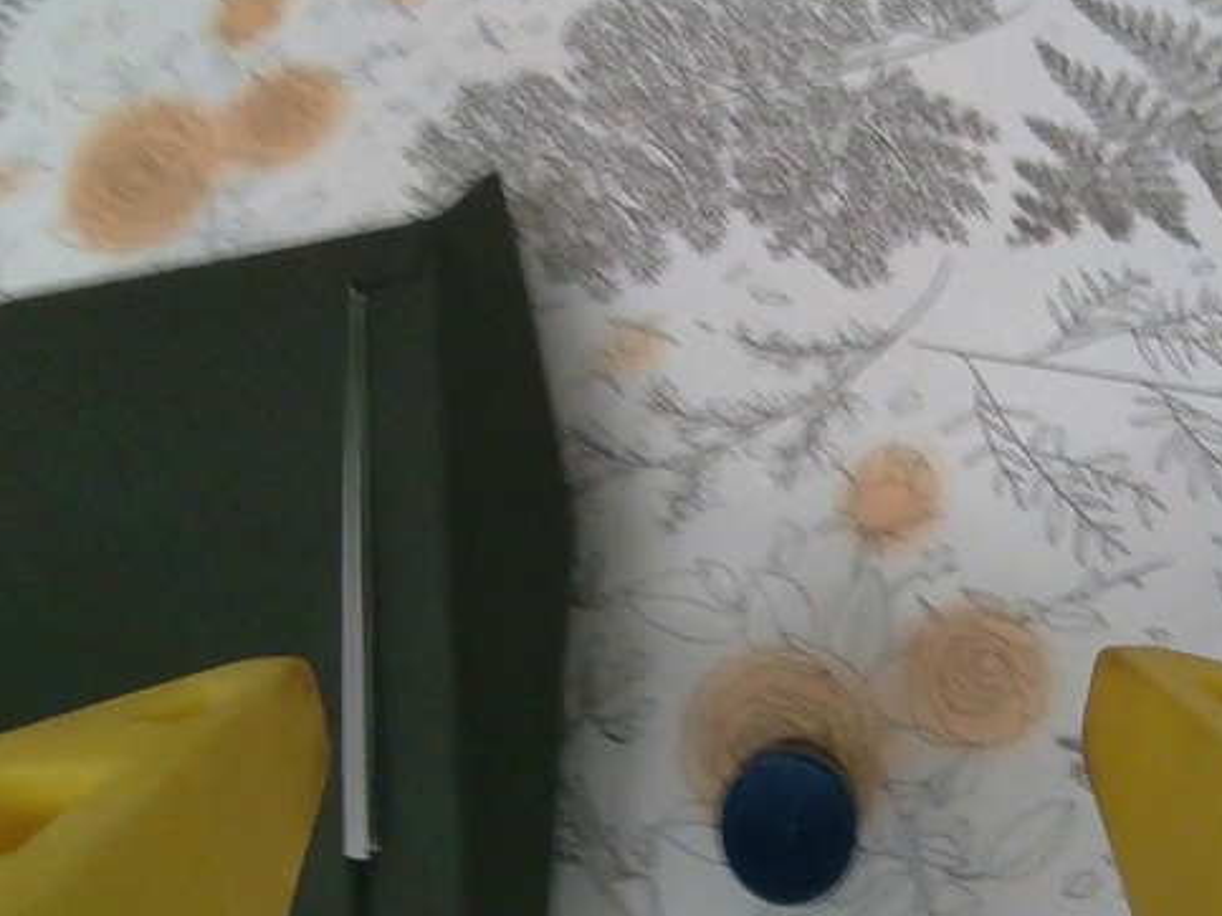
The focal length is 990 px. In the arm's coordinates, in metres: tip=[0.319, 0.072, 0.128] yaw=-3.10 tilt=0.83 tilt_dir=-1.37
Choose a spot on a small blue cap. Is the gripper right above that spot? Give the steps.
Small blue cap: at (788, 826)
Spot straight below the gripper: (795, 711)
Gap right in the image: about -0.001 m
Gap up in the image: about -0.019 m
Image right, in the arm's axes = (cos(yaw), sin(yaw)) = (cos(-3.10), sin(-3.10)) = (-0.999, -0.042)
Image up, in the arm's axes = (-sin(yaw), cos(yaw)) = (0.042, -0.999)
Move = gap right * image right + gap up * image up = -0.001 * (-0.999, -0.042) + (-0.019) * (0.042, -0.999) = (0.000, 0.019) m
New position = tip + move = (0.319, 0.072) + (0.000, 0.019) = (0.319, 0.091) m
Length of the move = sqrt(0.000^2 + 0.019^2) = 0.019 m
Lined up (within 0.02 m)? 0.019 < 0.02, so yes
